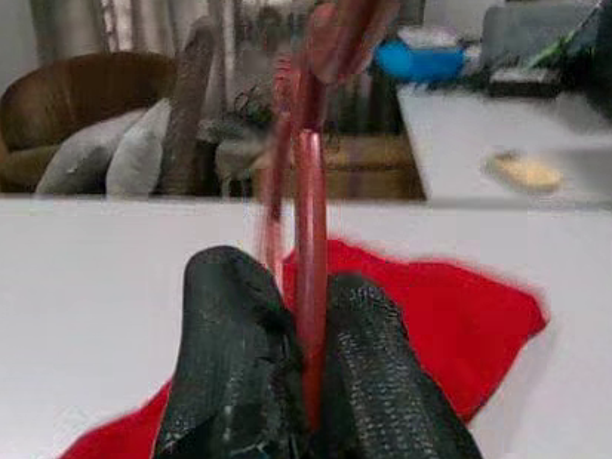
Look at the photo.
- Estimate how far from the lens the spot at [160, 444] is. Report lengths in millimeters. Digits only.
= 60
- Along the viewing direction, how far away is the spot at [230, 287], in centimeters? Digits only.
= 7
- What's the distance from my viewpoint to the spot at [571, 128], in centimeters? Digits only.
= 103
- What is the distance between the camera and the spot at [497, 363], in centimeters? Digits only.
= 41
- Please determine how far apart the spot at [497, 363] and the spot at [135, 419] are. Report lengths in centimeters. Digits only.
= 24
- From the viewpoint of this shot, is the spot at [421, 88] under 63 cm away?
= nope
